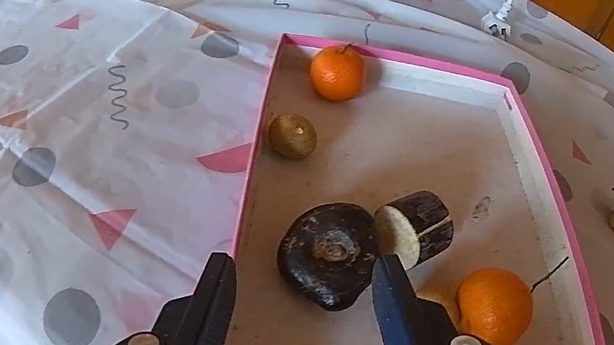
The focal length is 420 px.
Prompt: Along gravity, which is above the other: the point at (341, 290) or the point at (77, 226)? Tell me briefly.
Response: The point at (341, 290) is higher.

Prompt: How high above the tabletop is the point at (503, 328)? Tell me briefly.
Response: It's 32 mm up.

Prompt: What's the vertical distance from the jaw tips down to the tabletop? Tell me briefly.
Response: I'd estimate 70 mm.

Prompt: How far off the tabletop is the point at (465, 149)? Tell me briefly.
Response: It's 0 mm up.

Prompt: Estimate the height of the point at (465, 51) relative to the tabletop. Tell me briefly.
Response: It's 17 mm up.

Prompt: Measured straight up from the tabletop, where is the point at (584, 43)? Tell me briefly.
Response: Its height is 19 mm.

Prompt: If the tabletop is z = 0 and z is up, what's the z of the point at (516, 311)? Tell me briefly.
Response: Its height is 37 mm.

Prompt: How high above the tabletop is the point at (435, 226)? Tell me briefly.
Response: It's 36 mm up.

